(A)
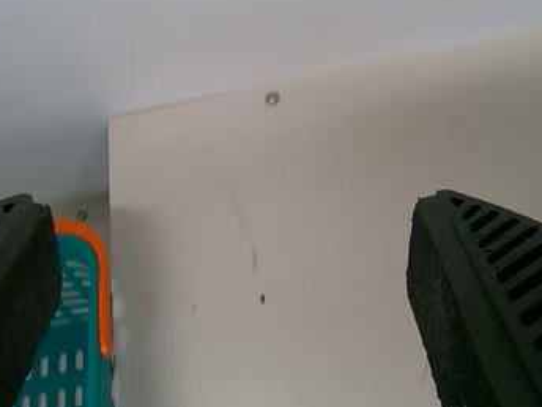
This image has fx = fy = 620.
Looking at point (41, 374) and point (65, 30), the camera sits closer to point (65, 30).
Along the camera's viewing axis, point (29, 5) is 50 cm out.
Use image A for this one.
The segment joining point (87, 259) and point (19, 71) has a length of 20 cm.
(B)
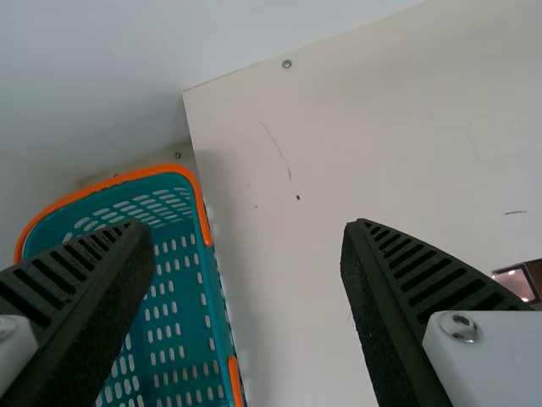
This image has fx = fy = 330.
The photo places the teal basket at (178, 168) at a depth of 44 cm.
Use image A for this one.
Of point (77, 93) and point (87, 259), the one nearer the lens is point (87, 259).
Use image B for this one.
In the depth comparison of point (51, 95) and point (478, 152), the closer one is point (478, 152).
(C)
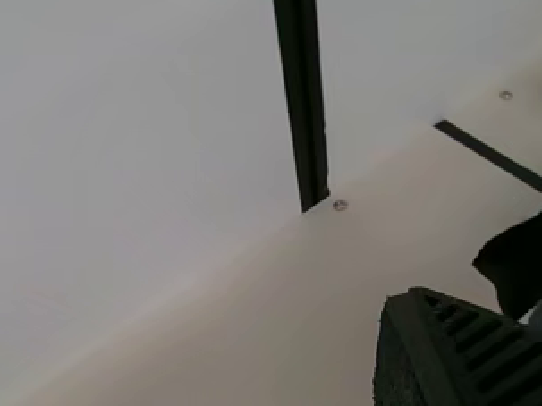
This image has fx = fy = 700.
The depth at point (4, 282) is 55 cm.
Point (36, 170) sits 52 cm from the camera.
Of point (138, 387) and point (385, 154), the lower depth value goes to point (138, 387).
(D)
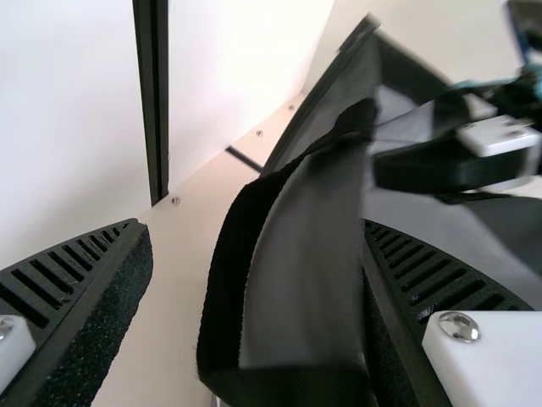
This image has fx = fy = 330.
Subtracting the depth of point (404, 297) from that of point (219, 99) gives 45 cm.
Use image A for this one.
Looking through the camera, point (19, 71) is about 56 cm away.
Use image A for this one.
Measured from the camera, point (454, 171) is 55 cm away.
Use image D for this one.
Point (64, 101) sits 29 cm from the camera.
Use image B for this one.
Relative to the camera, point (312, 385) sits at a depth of 38 cm.
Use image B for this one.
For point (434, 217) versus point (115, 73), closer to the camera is point (434, 217).
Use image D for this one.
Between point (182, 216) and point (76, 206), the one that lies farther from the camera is point (182, 216).
